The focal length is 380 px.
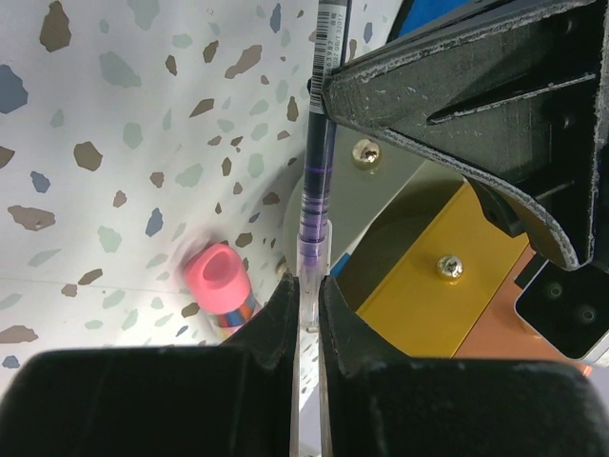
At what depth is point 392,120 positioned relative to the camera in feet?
0.383

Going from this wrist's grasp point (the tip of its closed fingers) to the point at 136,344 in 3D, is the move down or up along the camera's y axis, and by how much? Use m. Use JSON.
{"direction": "down", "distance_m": 0.064}

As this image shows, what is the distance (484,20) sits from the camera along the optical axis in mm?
105

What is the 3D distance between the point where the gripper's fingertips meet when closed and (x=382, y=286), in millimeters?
186

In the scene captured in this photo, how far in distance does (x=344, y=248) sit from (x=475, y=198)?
0.183 m

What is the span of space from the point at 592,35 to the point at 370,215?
0.533 ft

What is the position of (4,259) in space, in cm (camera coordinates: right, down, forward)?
(-15.0, 1.2, 18.0)

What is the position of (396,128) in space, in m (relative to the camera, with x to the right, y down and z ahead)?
(0.027, -0.034, 0.118)

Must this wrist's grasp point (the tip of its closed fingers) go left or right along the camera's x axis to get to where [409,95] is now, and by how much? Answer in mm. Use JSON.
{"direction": "right", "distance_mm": 31}

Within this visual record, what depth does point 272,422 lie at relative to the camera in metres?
0.055

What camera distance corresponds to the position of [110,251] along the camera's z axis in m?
0.223

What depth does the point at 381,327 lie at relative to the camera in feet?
0.992

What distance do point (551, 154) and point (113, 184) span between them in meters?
0.206

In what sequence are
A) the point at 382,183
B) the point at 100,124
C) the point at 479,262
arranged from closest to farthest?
the point at 100,124 < the point at 382,183 < the point at 479,262

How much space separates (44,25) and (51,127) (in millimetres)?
42

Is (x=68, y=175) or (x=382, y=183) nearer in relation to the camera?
(x=68, y=175)

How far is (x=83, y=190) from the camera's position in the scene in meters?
0.193

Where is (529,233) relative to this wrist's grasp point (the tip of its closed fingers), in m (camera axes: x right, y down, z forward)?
(0.092, -0.018, 0.006)

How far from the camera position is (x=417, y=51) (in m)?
0.107

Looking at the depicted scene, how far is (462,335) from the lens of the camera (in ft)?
0.949

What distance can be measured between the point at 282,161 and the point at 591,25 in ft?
0.732

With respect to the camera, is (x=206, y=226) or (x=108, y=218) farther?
(x=206, y=226)

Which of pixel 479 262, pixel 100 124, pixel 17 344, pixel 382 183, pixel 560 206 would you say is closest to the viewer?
pixel 560 206

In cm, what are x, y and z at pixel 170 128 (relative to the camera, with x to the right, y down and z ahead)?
(-8.1, -6.1, 21.4)

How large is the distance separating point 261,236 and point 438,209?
7.82 inches

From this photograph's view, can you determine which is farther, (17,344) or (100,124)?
(17,344)

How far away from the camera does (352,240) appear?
248mm
